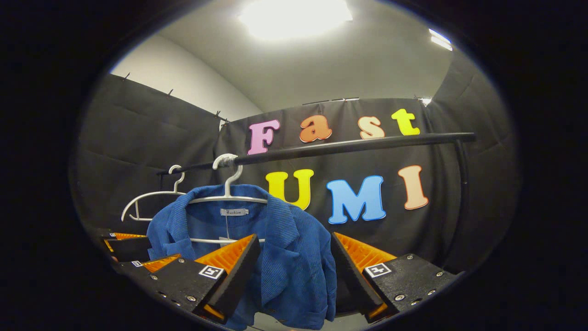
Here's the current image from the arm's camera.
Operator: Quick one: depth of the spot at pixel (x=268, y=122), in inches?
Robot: About 41.9in.
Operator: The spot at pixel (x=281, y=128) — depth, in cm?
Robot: Somewhere near 102.1cm.
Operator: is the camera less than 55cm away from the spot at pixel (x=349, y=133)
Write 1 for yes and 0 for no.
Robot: 0
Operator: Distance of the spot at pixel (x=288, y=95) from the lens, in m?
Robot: 2.326m, roughly.
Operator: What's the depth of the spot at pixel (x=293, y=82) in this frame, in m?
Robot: Maybe 2.002m.
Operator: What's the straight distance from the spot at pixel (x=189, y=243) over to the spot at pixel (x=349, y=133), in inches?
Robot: Somewhere around 38.2in.
